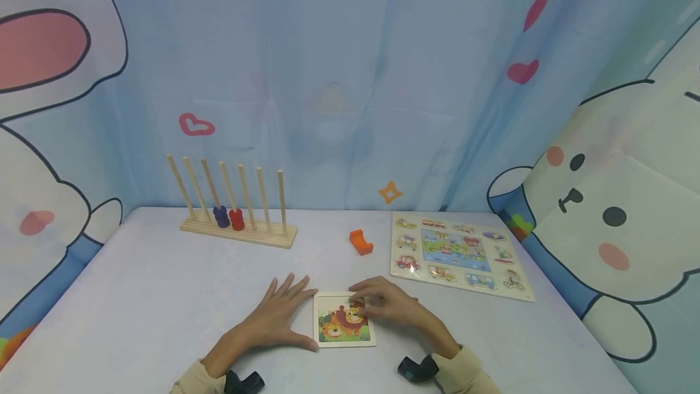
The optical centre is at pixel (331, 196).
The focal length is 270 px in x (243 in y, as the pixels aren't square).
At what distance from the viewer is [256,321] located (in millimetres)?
447

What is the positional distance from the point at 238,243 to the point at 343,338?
32.0 centimetres

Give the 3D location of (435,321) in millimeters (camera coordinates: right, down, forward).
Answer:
(170, 227, 440)

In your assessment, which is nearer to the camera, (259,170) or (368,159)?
(259,170)

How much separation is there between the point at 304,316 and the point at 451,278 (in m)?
0.327

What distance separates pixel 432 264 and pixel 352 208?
0.873 ft

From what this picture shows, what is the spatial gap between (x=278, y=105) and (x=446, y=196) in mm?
517

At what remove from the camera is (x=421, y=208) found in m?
0.772

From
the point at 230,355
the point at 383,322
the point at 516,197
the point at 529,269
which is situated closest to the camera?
the point at 230,355

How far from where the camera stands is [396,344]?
47.4cm

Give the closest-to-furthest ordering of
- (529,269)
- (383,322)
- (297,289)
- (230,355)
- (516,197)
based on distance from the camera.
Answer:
(230,355)
(383,322)
(297,289)
(529,269)
(516,197)

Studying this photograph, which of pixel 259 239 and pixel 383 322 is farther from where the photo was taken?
pixel 259 239

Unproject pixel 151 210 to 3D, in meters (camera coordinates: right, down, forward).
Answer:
(-0.461, 0.038, 0.686)

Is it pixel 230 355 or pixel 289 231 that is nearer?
pixel 230 355

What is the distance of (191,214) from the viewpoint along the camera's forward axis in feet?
2.182

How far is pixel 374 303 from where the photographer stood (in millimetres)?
532

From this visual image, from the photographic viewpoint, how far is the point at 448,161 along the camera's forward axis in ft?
2.135

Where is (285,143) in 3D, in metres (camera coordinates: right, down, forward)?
(-0.102, -0.133, 0.599)

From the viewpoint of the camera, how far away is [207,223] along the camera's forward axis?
661 mm

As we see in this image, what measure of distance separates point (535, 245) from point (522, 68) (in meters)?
0.446

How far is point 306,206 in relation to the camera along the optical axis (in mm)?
741

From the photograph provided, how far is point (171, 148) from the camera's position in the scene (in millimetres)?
645

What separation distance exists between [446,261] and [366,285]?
0.724 ft
